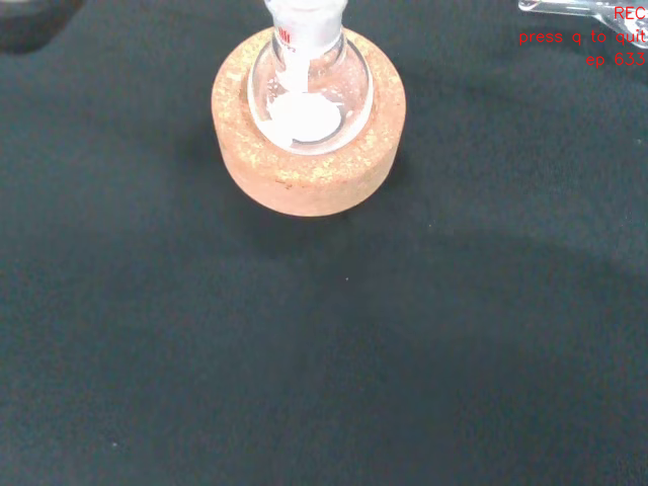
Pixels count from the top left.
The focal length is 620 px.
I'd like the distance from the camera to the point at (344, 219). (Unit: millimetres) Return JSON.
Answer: {"answer_mm": 264}
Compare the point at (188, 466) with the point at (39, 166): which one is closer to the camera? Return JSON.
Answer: {"answer": "point at (188, 466)"}
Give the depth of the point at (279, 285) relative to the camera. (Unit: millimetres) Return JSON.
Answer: {"answer_mm": 252}
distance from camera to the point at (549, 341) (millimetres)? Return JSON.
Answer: {"answer_mm": 250}
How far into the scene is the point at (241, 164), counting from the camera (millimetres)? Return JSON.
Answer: {"answer_mm": 242}
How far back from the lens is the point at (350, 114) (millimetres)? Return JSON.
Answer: {"answer_mm": 241}
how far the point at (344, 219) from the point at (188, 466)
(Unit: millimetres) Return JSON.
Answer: {"answer_mm": 115}
